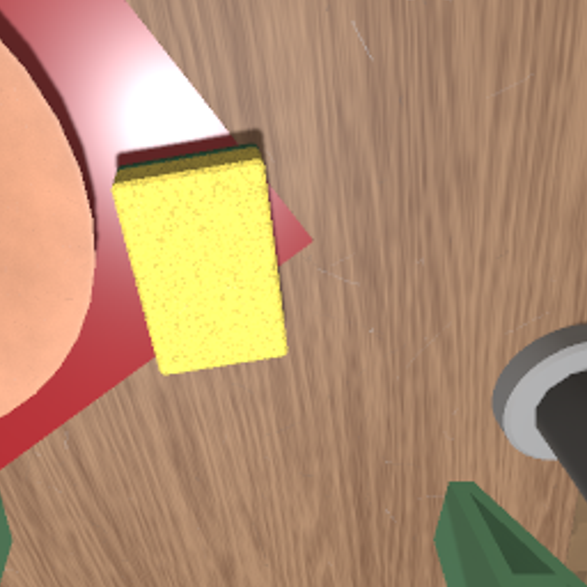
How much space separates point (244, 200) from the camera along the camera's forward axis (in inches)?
11.50

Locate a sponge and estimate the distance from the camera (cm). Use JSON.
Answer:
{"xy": [202, 257], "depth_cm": 30.2}

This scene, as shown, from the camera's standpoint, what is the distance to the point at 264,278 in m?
0.312

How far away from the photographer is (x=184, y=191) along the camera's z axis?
286 mm

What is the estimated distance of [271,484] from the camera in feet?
1.364

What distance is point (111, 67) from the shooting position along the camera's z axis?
28.5cm

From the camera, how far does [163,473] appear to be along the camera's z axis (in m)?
0.398

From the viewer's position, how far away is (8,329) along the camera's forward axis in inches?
12.69

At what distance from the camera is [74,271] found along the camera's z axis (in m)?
0.306
